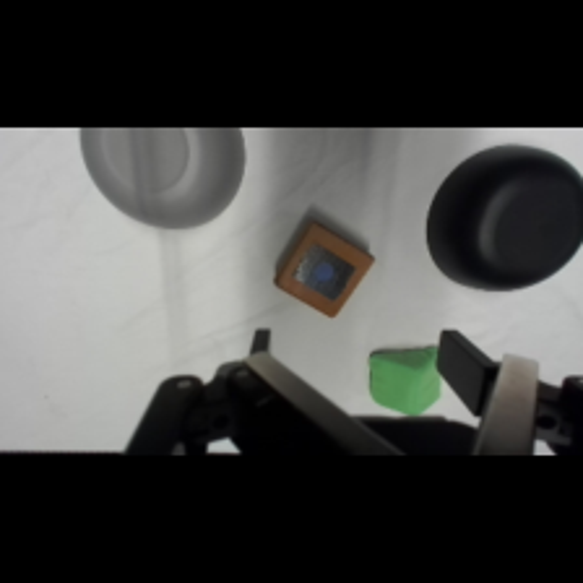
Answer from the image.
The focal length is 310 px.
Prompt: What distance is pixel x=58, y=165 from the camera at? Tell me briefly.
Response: The distance from the camera to pixel x=58, y=165 is 14.3 in.

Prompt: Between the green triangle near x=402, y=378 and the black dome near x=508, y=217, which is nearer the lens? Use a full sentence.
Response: Between the black dome near x=508, y=217 and the green triangle near x=402, y=378, the lens is nearest to the black dome.

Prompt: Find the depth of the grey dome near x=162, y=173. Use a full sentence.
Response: The distance between the camera and the grey dome near x=162, y=173 comes out to 13.9 in.

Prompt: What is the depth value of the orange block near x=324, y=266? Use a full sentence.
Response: The orange block near x=324, y=266 has a depth from the camera of 14.6 in.

